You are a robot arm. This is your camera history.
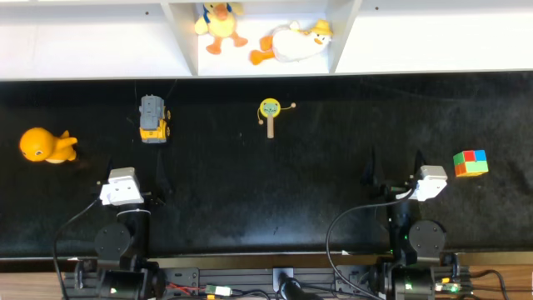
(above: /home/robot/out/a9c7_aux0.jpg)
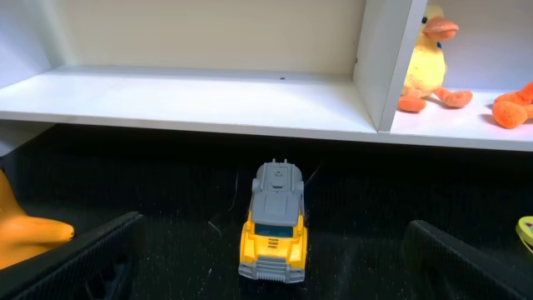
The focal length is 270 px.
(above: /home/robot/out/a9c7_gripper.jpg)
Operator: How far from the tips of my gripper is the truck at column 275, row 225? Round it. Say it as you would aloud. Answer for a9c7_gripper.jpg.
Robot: Twelve centimetres
